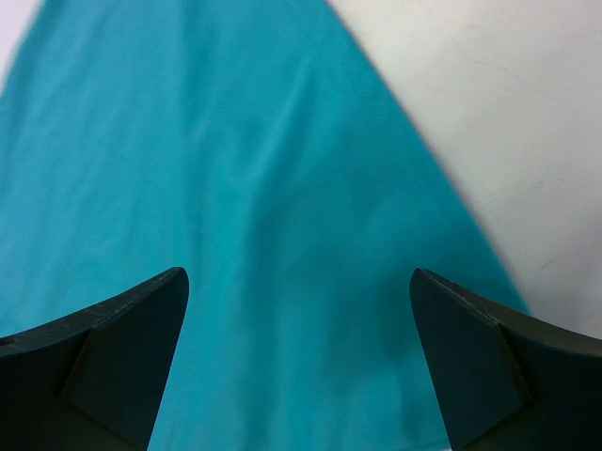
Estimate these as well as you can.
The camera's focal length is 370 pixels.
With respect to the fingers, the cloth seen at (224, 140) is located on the left.
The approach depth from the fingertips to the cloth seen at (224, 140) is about 96 mm.
